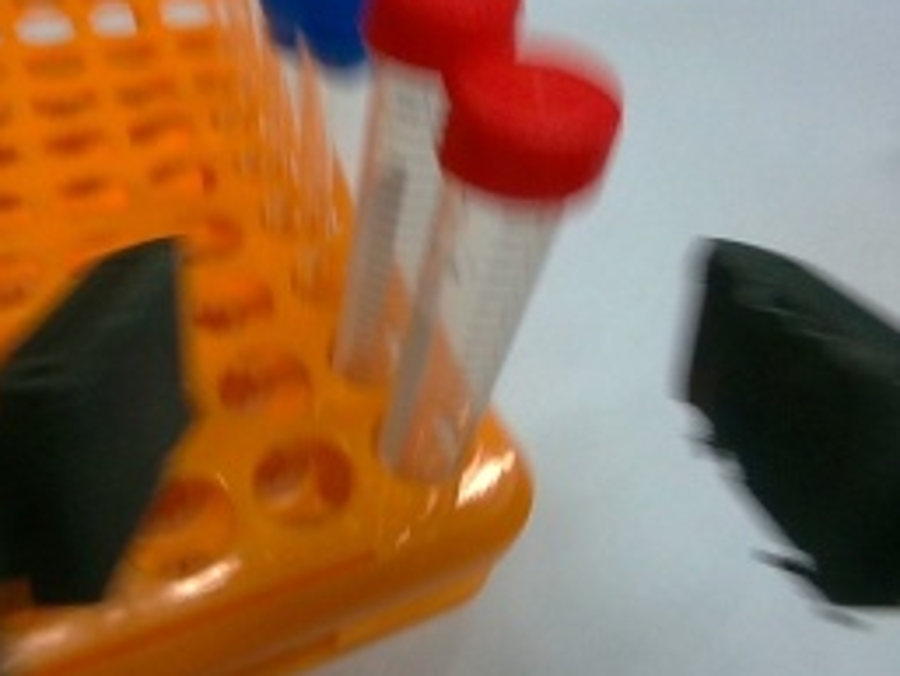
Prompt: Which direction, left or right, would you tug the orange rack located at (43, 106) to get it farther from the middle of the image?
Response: left

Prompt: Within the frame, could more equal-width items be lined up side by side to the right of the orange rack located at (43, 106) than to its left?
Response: yes

